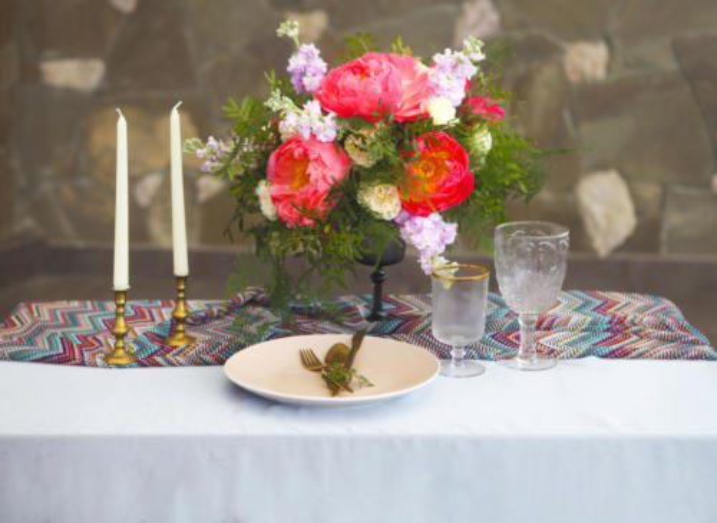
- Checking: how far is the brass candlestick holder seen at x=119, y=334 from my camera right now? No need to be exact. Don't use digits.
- one hundred sixty-eight centimetres
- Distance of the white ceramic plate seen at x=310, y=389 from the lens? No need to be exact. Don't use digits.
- one hundred fifty-nine centimetres
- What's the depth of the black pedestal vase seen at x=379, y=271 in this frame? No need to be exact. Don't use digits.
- one hundred eighty-five centimetres
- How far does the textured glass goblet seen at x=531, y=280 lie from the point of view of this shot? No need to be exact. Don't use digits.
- one hundred sixty-five centimetres
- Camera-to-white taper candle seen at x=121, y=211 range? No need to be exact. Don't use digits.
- one hundred sixty-one centimetres
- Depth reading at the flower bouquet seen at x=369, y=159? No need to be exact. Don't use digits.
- one hundred sixty-five centimetres
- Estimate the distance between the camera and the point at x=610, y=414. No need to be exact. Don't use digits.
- one hundred fifty-two centimetres
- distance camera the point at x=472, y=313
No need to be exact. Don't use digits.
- one hundred sixty-three centimetres
